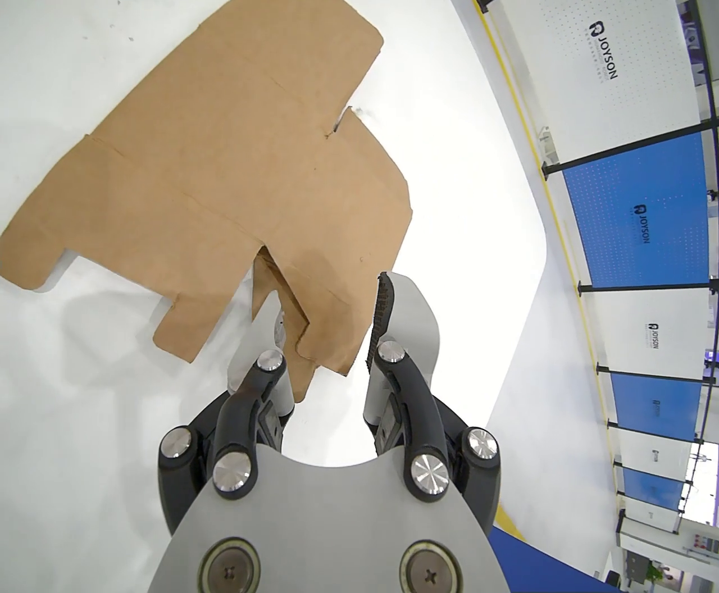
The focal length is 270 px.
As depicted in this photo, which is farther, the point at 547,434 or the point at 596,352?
the point at 596,352

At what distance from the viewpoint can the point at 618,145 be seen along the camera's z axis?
1764mm

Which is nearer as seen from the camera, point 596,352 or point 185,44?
point 185,44

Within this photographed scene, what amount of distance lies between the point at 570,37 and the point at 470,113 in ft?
7.832

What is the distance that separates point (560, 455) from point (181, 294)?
3.226 m

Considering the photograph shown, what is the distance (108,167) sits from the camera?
111 millimetres

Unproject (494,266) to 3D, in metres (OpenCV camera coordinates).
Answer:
(0.169, -0.024, 0.296)

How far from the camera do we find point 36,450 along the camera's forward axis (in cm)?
9.3

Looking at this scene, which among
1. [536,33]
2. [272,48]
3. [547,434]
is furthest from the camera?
[547,434]

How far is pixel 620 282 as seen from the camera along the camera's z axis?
231.5 cm

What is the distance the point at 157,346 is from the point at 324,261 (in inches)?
3.61

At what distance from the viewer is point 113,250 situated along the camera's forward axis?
110mm

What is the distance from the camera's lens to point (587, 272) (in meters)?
2.479

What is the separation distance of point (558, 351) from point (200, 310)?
2933mm

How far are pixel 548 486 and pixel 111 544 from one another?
9.934ft

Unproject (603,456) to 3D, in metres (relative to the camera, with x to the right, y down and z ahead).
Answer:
(3.276, 2.077, 3.063)

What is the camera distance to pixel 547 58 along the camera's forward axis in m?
1.729

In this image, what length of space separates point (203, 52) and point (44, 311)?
13.7cm

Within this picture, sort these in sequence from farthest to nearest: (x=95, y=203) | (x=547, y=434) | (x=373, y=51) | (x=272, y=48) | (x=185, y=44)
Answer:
(x=547, y=434), (x=373, y=51), (x=272, y=48), (x=185, y=44), (x=95, y=203)

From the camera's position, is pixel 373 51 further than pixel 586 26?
No

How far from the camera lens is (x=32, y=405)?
9.4 cm

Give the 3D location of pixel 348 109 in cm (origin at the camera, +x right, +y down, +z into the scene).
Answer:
(0.5, -12.1, 18.3)

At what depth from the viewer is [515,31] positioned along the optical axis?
1757 mm
